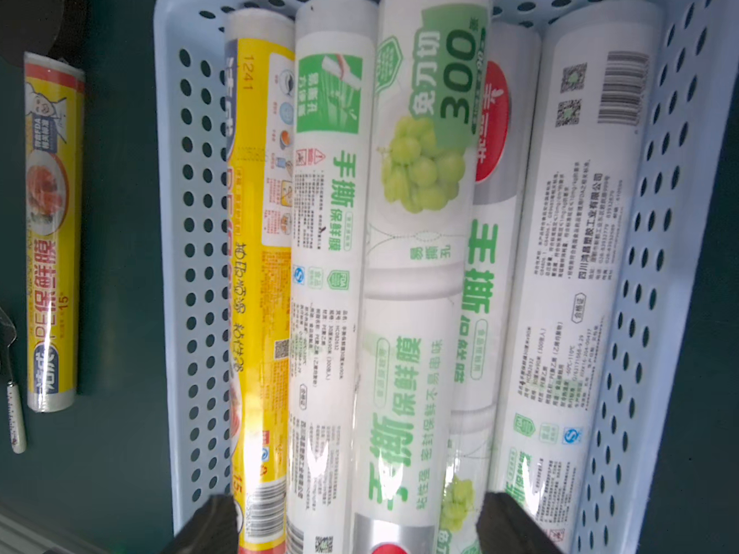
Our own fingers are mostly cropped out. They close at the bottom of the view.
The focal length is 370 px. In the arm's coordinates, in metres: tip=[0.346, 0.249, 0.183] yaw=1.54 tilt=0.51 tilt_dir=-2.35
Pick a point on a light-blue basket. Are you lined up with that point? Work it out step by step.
Light-blue basket: pixel (702, 41)
Where the gripper would land: (424, 408)
Gap right in the image ≈ 0.094 m
Gap up in the image ≈ 0.138 m
Image right, in the arm's axes = (cos(yaw), sin(yaw)) = (cos(1.54), sin(1.54)) = (0.031, 1.000)
Image up, in the arm's axes = (-sin(yaw), cos(yaw)) = (-1.000, 0.031)
Move = gap right × image right + gap up × image up = 0.094 × (0.031, 1.000) + 0.138 × (-1.000, 0.031) = (-0.135, 0.098) m
New position = tip + move = (0.346, 0.249) + (-0.135, 0.098) = (0.211, 0.347) m
Length of the move = √((-0.135)² + 0.098²) = 0.167 m
Lined up (within 0.02 m)? 0.167 ≥ 0.02, so no
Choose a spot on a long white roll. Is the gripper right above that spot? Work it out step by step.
Long white roll: pixel (599, 47)
Where the gripper would land: (424, 408)
Gap right in the image ≈ 0.064 m
Gap up in the image ≈ 0.150 m
Image right, in the arm's axes = (cos(yaw), sin(yaw)) = (cos(1.54), sin(1.54)) = (0.031, 1.000)
Image up, in the arm's axes = (-sin(yaw), cos(yaw)) = (-1.000, 0.031)
Move = gap right × image right + gap up × image up = 0.064 × (0.031, 1.000) + 0.150 × (-1.000, 0.031) = (-0.148, 0.069) m
New position = tip + move = (0.346, 0.249) + (-0.148, 0.069) = (0.198, 0.318) m
Length of the move = √((-0.148)² + 0.069²) = 0.163 m
Lined up (within 0.02 m)? 0.163 ≥ 0.02, so no
